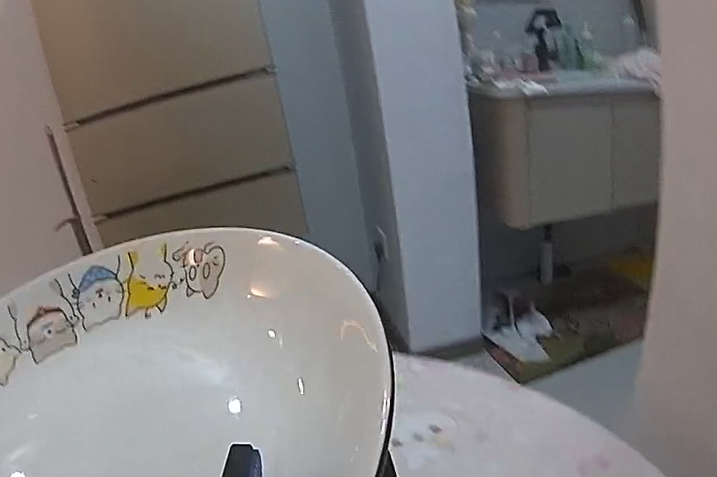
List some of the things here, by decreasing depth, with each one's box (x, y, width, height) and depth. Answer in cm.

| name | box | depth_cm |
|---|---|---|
| white slipper | [515, 307, 41, 31] | 177.7 |
| floor mat | [486, 254, 165, 130] | 176.7 |
| black faucet | [525, 7, 37, 65] | 151.6 |
| bathroom vanity cabinet | [469, 75, 191, 155] | 140.4 |

